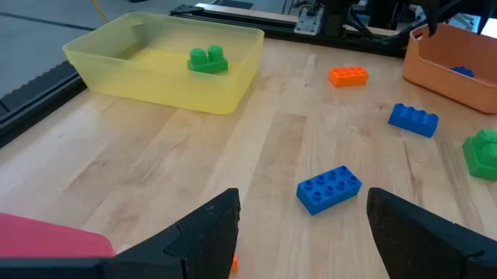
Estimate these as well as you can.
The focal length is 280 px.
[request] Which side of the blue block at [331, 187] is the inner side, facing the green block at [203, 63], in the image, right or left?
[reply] left
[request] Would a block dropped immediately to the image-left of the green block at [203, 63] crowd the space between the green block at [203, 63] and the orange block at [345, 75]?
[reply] no
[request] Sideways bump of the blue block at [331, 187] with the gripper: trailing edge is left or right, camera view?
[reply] left
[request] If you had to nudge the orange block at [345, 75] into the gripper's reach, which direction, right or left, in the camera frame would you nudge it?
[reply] left
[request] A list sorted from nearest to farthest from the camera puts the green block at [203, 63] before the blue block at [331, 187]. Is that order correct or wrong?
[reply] wrong
